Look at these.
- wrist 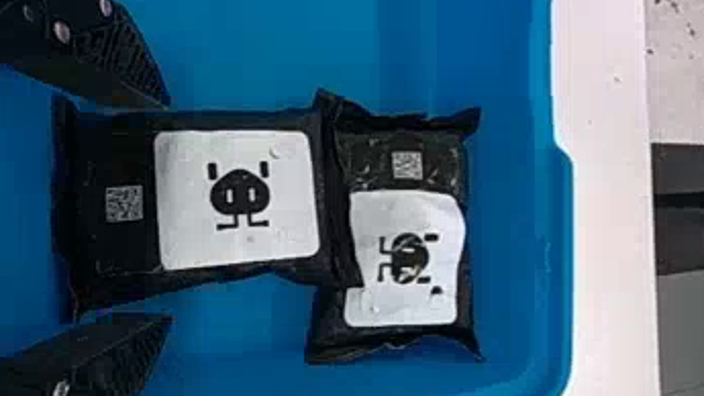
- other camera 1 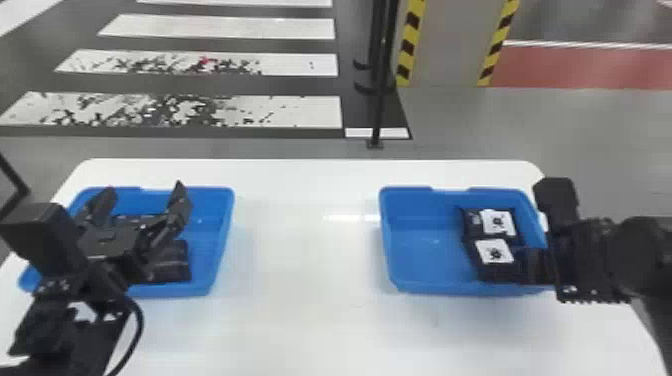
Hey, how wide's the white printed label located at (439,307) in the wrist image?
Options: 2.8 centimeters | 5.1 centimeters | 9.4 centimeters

5.1 centimeters

